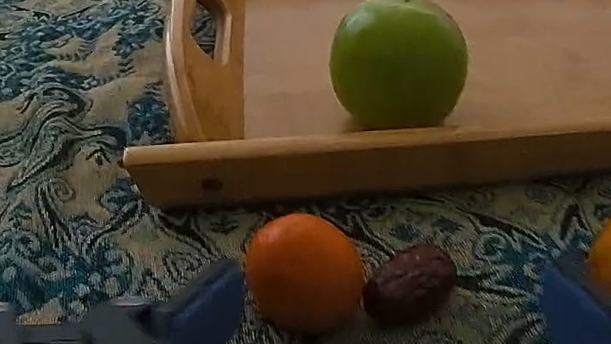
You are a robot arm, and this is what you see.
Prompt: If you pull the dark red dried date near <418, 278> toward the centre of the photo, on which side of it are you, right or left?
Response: left

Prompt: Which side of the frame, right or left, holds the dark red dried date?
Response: right

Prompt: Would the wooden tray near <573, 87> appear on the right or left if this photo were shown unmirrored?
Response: right

